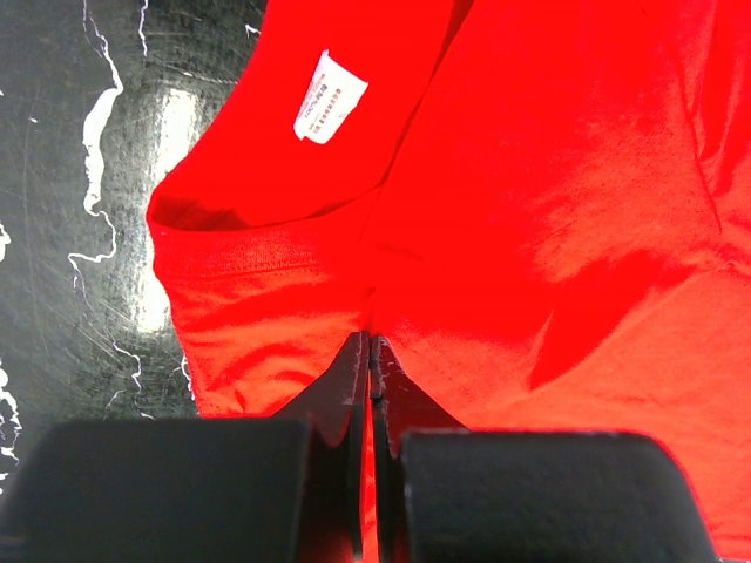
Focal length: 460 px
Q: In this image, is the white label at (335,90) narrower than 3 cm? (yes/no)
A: Yes.
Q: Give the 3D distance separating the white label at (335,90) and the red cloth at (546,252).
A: 13 cm.
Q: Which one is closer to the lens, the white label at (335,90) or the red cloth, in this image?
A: The white label.
